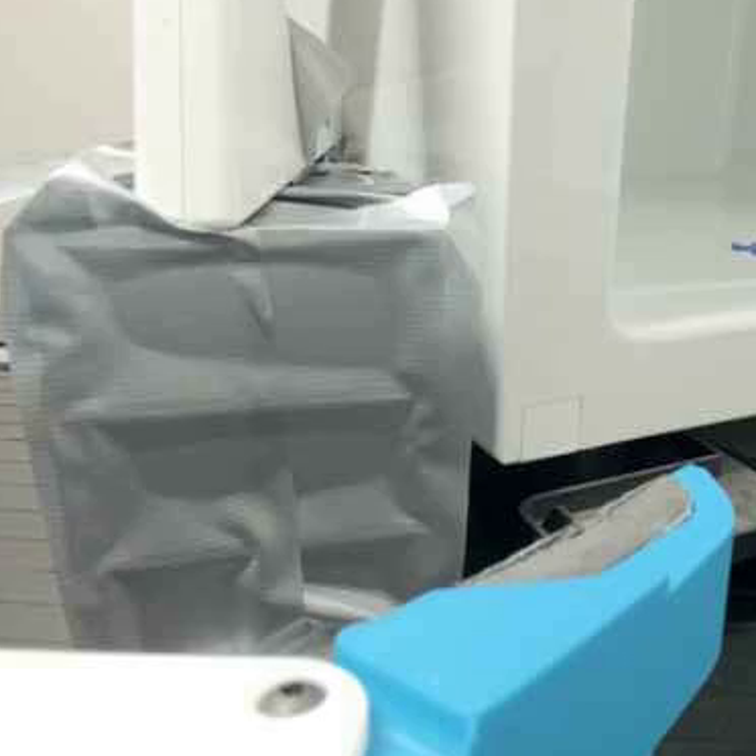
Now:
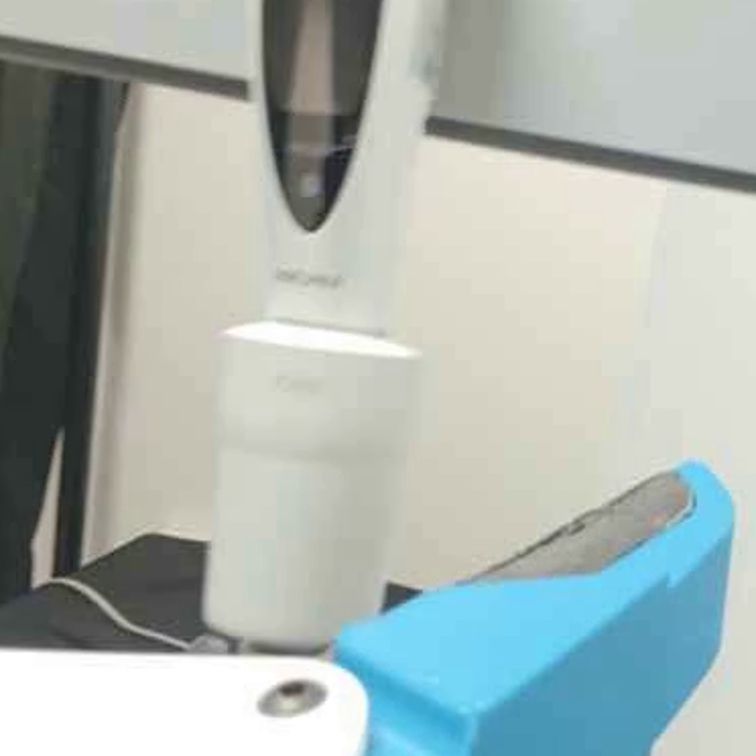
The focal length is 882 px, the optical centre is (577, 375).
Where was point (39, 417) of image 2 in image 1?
out of view
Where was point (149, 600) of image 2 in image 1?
out of view
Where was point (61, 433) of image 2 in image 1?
out of view
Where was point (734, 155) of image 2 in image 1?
out of view
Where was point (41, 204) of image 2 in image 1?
out of view
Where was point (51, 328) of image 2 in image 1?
out of view
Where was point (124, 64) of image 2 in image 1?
out of view
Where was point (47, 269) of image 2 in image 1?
out of view
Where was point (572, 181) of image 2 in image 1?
out of view
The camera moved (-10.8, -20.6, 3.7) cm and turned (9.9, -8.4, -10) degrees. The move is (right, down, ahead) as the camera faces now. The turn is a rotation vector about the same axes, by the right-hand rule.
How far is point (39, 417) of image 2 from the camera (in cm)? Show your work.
In image 1: out of view, so can't triangulate
Estimated depth ≈ 94.6 cm
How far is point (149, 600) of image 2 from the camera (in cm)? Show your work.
In image 1: out of view, so can't triangulate
Estimated depth ≈ 86.9 cm
